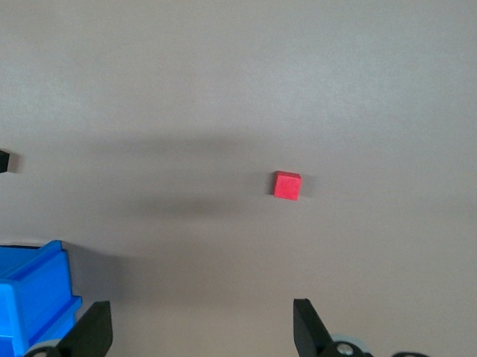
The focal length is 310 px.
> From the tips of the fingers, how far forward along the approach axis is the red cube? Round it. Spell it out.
Thirty centimetres
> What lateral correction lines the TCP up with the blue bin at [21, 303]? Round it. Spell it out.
Left: twenty-eight centimetres
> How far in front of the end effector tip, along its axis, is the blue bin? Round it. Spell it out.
Twenty-seven centimetres
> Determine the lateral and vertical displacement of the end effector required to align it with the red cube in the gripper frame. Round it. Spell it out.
Right: eleven centimetres / up: four centimetres
